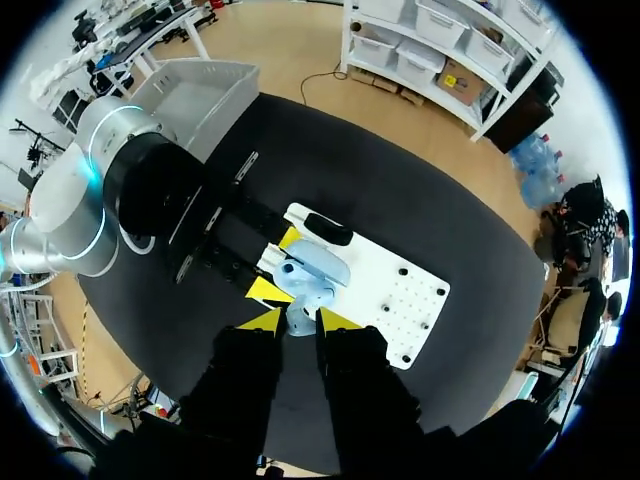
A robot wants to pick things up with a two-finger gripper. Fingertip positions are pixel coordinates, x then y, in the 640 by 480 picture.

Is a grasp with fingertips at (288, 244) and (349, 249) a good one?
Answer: No

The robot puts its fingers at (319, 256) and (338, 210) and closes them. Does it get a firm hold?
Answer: Yes

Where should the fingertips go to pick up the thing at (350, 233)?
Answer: [[319, 247], [335, 217]]

